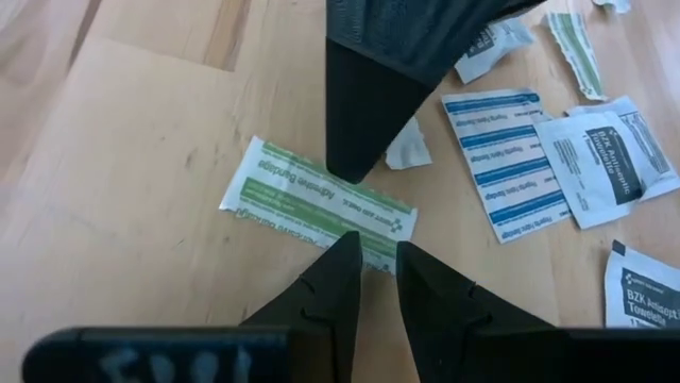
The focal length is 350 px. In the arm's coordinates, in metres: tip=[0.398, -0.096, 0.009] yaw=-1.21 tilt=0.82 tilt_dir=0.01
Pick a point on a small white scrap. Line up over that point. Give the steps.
Small white scrap: at (407, 149)
Going straight down, the gripper lands at: (372, 255)
Offset right in the picture ≈ 0.014 m
Offset up in the picture ≈ 0.041 m
Picture right, in the arm's axes = (cos(yaw), sin(yaw)) = (cos(-1.21), sin(-1.21)) = (0.353, -0.936)
Picture up, in the arm's axes = (-sin(yaw), cos(yaw)) = (0.936, 0.353)
Move = offset right * picture right + offset up * picture up = 0.014 * (0.353, -0.936) + 0.041 * (0.936, 0.353) = (0.043, 0.001) m
Goal = tip + move = (0.398, -0.096) + (0.043, 0.001) = (0.441, -0.095) m
Length of the move = sqrt(0.043^2 + 0.001^2) = 0.043 m
Lined up before moving (within 0.02 m)? 0.043 >= 0.02, so no
